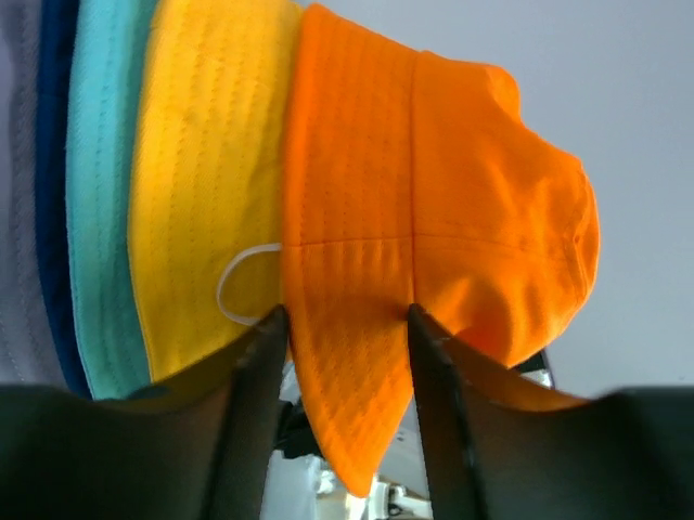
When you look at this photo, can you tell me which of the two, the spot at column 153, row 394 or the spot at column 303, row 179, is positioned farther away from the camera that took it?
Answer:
The spot at column 303, row 179
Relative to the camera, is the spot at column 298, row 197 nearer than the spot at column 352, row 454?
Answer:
Yep
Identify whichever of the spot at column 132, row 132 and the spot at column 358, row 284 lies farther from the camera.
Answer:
The spot at column 358, row 284
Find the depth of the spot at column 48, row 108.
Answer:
10.4 cm
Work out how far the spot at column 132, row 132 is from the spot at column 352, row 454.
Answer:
13.5 cm
